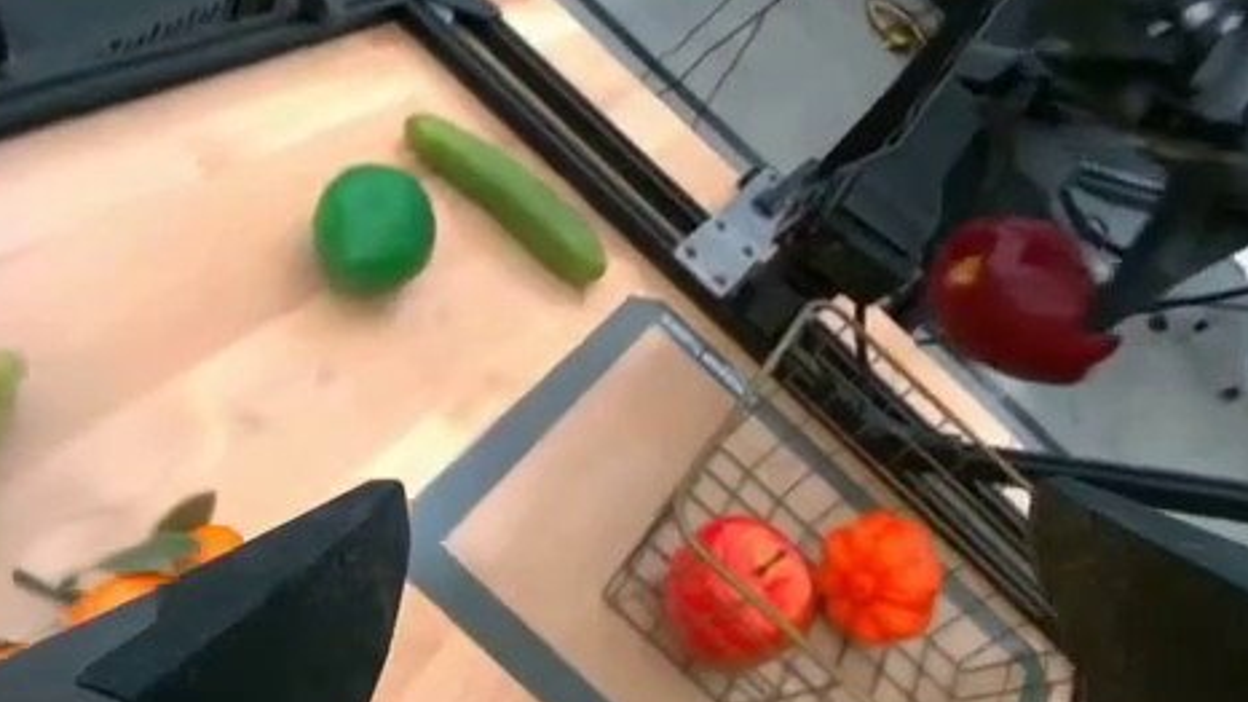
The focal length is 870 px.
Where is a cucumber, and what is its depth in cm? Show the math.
Position in the image: (464, 159)
Edge pixels: (417, 116), (602, 271)
Size in the image = √((602 - 417)² + (271 - 116)²) = 241 px
True size ≈ 16.1 cm
Distance from the camera = focal length × true size / size in the image = 870 × 16.1 / 241 = 58.1 cm
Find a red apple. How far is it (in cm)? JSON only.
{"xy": [732, 639], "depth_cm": 44.7}
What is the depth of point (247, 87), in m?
0.550
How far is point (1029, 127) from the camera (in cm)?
39.3
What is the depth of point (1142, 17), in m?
0.306
